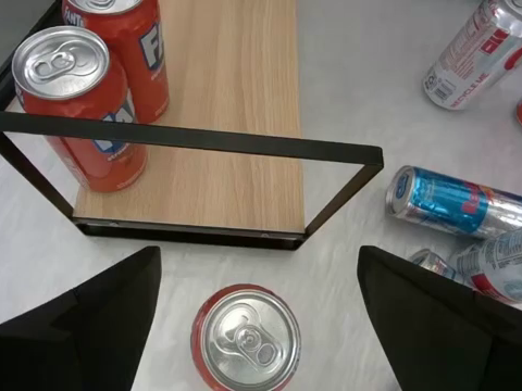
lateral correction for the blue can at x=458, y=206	right
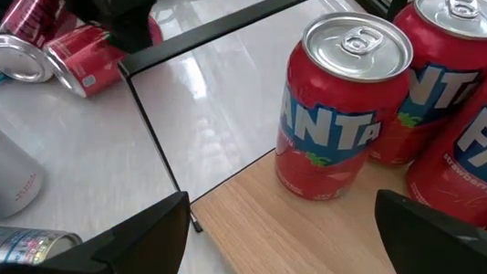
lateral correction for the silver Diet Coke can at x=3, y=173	left
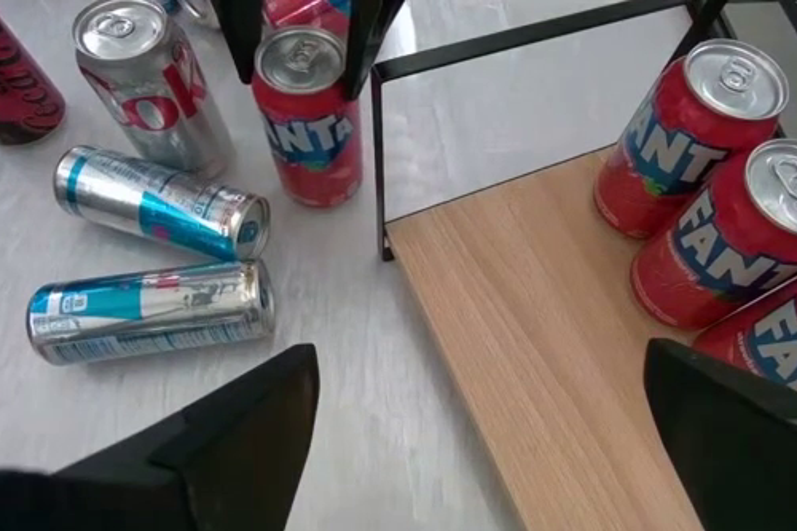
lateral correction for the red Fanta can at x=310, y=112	left
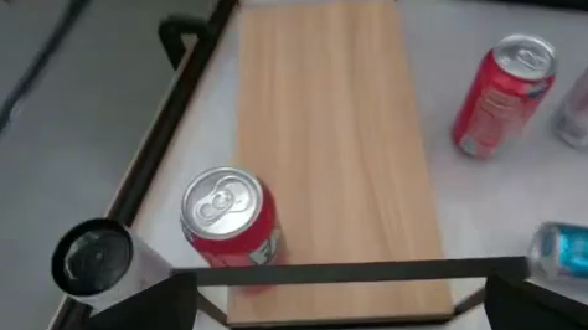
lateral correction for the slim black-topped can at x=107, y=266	left
